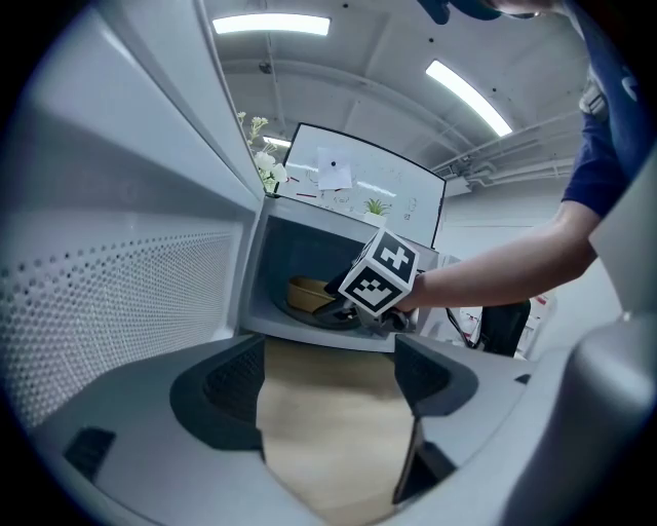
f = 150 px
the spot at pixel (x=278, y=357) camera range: 236 millimetres
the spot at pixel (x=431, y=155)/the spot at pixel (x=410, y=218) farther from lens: the spot at pixel (x=431, y=155)
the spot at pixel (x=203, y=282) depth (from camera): 106 millimetres
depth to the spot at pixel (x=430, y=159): 2675 millimetres
